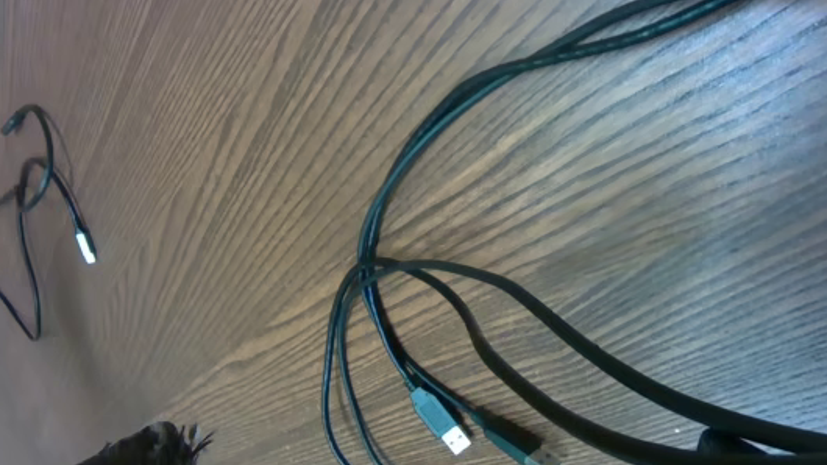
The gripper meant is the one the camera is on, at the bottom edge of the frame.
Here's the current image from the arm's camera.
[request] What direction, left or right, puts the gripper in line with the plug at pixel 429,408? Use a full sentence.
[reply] The side of the gripper that the plug at pixel 429,408 is on is the left.
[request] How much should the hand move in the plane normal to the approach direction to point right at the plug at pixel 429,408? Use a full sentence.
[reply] To line the gripper up with the plug at pixel 429,408 in its own frame, it should move 0.011 m to the left and 0.114 m down.
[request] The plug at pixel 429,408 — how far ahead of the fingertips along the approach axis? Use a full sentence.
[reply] The along-axis distance from the fingertips to the plug at pixel 429,408 works out to 0.148 m.
